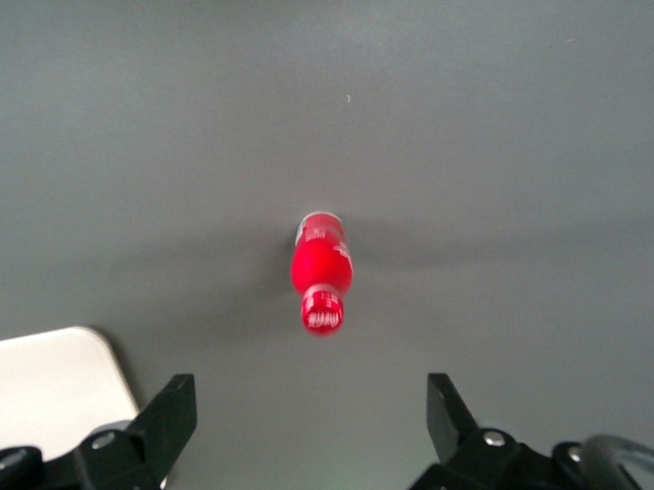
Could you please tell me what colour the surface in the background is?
Plain grey
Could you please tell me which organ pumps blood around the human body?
The heart
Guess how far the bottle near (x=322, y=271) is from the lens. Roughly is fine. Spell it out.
Eleven inches.
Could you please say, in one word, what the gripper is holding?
Nothing
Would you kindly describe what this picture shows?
A small red bottle-shaped object sits on a plain grey surface, with black gripper parts at the bottom edge and part of a pale, rounded-corner object at the lower left.
